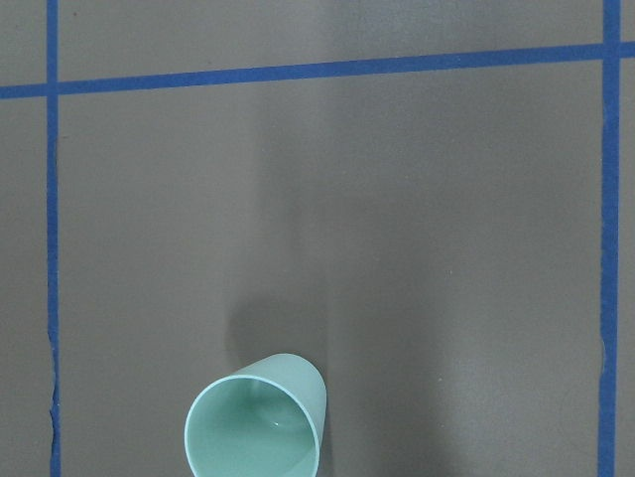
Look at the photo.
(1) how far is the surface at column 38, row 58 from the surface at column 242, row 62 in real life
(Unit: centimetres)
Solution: 17.3 centimetres
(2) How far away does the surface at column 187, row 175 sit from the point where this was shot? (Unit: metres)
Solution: 0.344 metres
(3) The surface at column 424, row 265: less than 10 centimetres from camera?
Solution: no
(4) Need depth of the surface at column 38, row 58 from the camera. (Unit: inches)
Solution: 14.4 inches
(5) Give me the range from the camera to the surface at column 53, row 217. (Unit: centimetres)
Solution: 36.6 centimetres
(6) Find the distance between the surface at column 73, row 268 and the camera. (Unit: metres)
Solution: 0.363 metres
